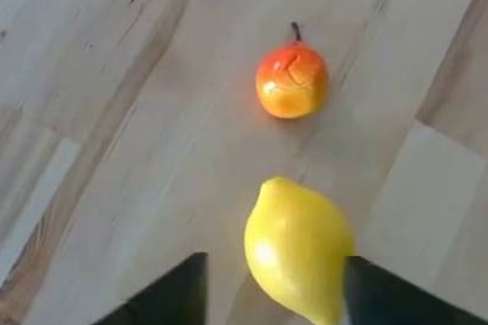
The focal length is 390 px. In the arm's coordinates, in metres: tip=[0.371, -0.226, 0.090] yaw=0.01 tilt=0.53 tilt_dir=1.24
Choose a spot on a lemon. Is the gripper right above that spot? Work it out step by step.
Lemon: pixel (298, 238)
Where the gripper would land: (230, 271)
Offset right in the image ~ 0.019 m
Offset up in the image ~ 0.013 m
Image right, in the arm's axes = (cos(yaw), sin(yaw)) = (cos(0.01), sin(0.01)) = (1.000, 0.010)
Image up, in the arm's axes = (-sin(yaw), cos(yaw)) = (-0.010, 1.000)
Move = offset right * image right + offset up * image up = 0.019 * (1.000, 0.010) + 0.013 * (-0.010, 1.000) = (0.019, 0.013) m
Goal = tip + move = (0.371, -0.226) + (0.019, 0.013) = (0.390, -0.213) m
Distance to move = sqrt(0.019**2 + 0.013**2) = 0.023 m
Lined up (within 0.02 m)? 0.023 >= 0.02, so no
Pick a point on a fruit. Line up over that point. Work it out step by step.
Fruit: pixel (292, 80)
Where the gripper would land: (230, 271)
Offset right in the image ~ 0.021 m
Offset up in the image ~ 0.079 m
Image right, in the arm's axes = (cos(yaw), sin(yaw)) = (cos(0.01), sin(0.01)) = (1.000, 0.010)
Image up, in the arm's axes = (-sin(yaw), cos(yaw)) = (-0.010, 1.000)
Move = offset right * image right + offset up * image up = 0.021 * (1.000, 0.010) + 0.079 * (-0.010, 1.000) = (0.020, 0.079) m
Goal = tip + move = (0.371, -0.226) + (0.020, 0.079) = (0.391, -0.147) m
Distance to move = sqrt(0.020**2 + 0.079**2) = 0.081 m
Lined up already (within 0.02 m)? 0.081 >= 0.02, so no
